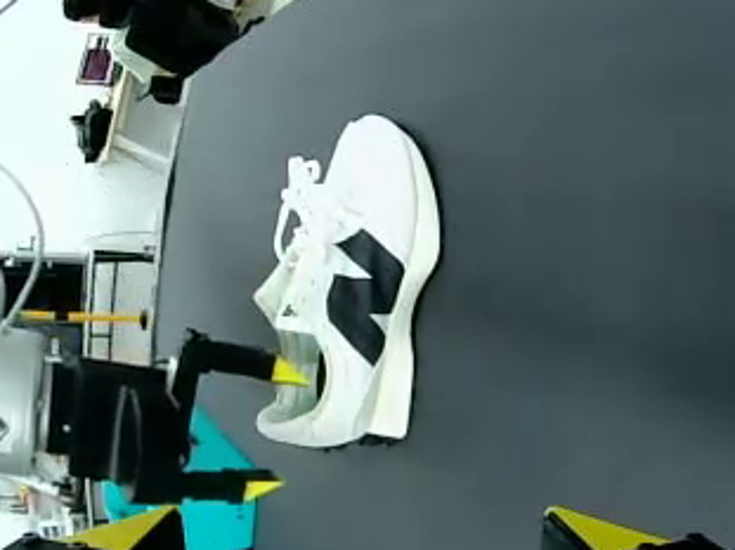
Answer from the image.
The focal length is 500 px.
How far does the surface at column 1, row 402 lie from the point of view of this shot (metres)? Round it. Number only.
0.22
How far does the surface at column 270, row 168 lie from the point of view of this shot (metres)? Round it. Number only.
0.68
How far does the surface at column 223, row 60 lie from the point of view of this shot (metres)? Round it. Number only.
0.92
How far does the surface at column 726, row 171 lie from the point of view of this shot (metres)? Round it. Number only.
0.23
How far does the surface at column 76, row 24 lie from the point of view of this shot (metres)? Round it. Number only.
2.59
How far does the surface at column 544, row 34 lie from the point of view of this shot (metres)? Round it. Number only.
0.34
